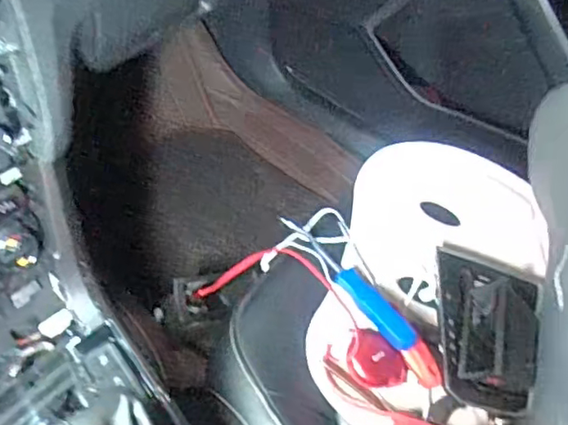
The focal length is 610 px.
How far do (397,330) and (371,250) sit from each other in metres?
0.098

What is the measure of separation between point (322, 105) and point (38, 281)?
62.3 centimetres

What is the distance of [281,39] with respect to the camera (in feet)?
3.445

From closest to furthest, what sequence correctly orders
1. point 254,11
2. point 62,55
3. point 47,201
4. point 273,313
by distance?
1. point 62,55
2. point 47,201
3. point 273,313
4. point 254,11

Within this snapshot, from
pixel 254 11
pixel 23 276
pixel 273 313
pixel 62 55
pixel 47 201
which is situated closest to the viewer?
pixel 62 55

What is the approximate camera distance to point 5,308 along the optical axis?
1.916 feet

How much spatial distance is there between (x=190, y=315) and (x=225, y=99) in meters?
0.493

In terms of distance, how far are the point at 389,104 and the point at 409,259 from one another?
40.3 cm

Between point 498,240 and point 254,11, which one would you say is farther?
point 254,11

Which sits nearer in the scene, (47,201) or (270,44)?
(47,201)

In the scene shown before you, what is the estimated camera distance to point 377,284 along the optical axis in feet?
2.113

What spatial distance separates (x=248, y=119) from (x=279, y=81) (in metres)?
0.097

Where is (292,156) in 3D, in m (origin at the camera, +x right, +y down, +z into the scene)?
(0.016, -0.105, 1.134)

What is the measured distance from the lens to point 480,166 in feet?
2.364

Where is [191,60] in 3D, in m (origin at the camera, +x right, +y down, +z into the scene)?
(-0.165, -0.270, 1.078)

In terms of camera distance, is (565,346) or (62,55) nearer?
(62,55)

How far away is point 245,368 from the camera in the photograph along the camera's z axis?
0.569m

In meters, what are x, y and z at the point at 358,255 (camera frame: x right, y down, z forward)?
(0.079, 0.046, 0.650)

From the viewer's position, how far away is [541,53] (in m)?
0.736

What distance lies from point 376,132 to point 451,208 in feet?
1.195

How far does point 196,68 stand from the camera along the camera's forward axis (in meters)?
1.086

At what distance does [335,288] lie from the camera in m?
0.616

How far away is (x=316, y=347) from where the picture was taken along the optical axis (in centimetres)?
59.5
